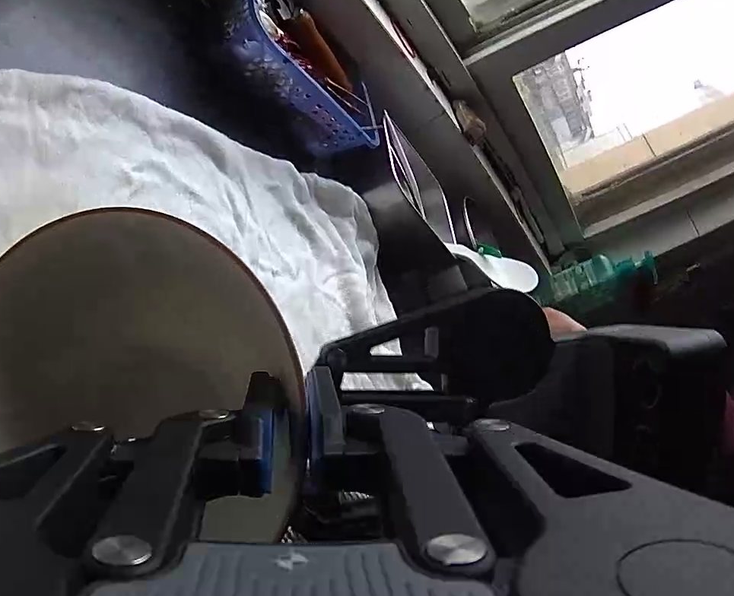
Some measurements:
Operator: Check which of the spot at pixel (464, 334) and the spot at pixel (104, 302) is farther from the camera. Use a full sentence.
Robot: In this photo, of the spot at pixel (464, 334) and the spot at pixel (104, 302), the more distant one is the spot at pixel (464, 334).
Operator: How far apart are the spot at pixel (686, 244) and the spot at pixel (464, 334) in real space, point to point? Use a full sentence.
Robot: Taking depth into account, the spot at pixel (686, 244) and the spot at pixel (464, 334) are 96.8 cm apart.
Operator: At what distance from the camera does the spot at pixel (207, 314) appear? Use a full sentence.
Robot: In this image, the depth of the spot at pixel (207, 314) is roughly 15.3 cm.
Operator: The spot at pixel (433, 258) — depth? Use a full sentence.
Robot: Seen from the camera, the spot at pixel (433, 258) lies at a depth of 52.3 cm.
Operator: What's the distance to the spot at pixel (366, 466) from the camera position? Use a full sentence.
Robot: The depth of the spot at pixel (366, 466) is 10.3 cm.
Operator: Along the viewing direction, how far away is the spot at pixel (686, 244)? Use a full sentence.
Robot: The range from the camera to the spot at pixel (686, 244) is 97.6 cm.
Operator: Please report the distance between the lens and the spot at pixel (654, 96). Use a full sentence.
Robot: The depth of the spot at pixel (654, 96) is 88.1 cm.
